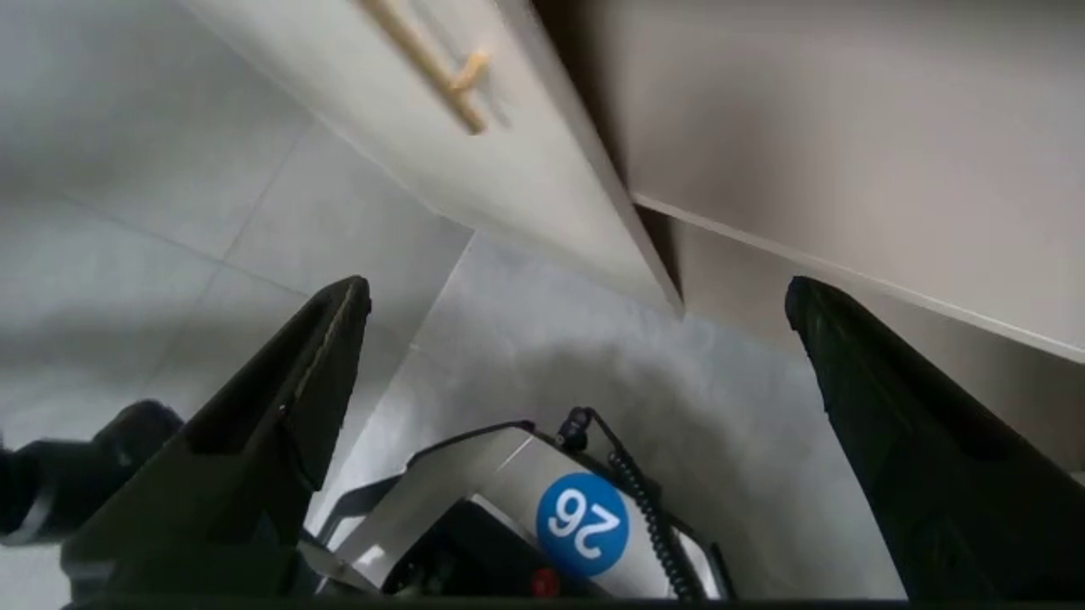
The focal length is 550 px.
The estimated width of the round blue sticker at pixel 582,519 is 4 in.
